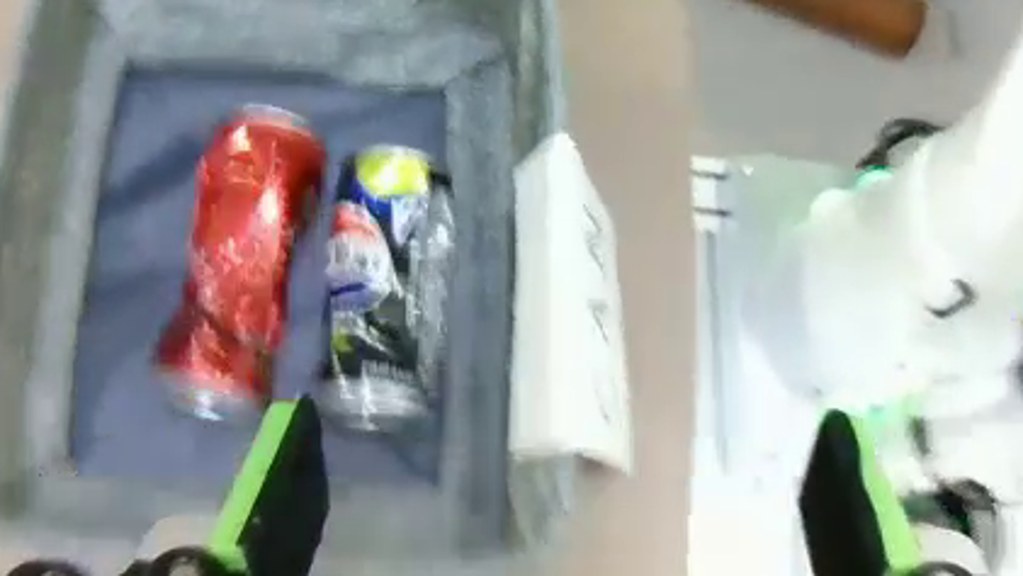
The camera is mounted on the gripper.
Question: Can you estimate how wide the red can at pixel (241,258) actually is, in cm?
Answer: 4.4 centimetres

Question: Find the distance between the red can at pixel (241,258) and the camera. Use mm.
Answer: 350 millimetres

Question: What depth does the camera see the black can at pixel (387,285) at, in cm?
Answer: 36.5 centimetres

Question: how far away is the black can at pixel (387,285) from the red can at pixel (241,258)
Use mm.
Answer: 62 millimetres

